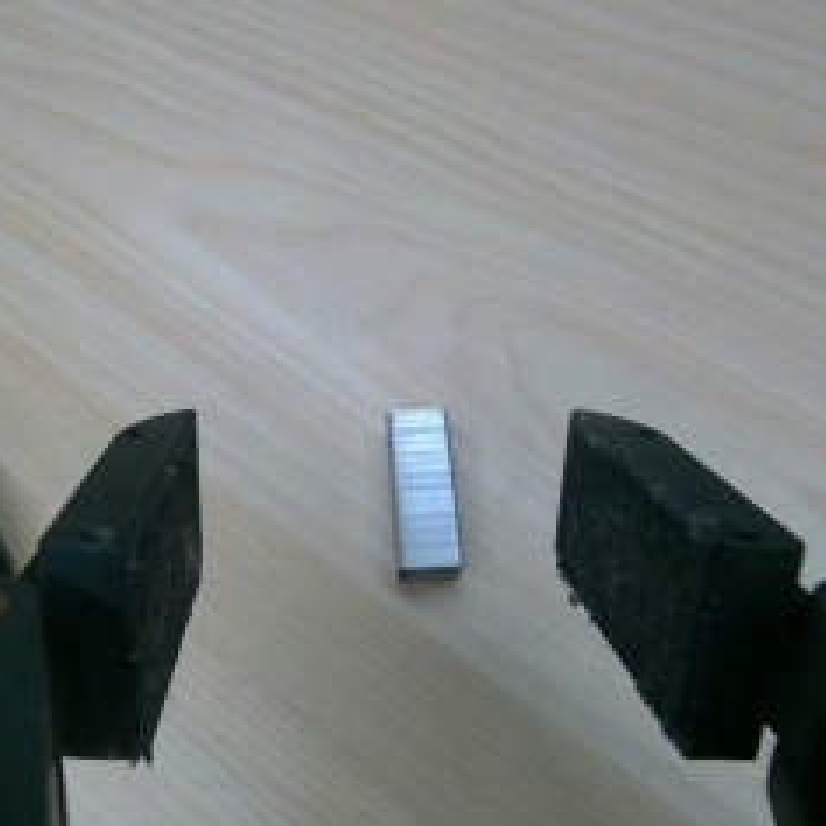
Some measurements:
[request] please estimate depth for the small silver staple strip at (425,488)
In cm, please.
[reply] Somewhere near 15.4 cm.
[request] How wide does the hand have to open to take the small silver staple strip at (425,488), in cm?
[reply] Around 1.2 cm across.
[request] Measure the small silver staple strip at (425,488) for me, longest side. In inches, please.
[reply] Estimated 1.4 in.
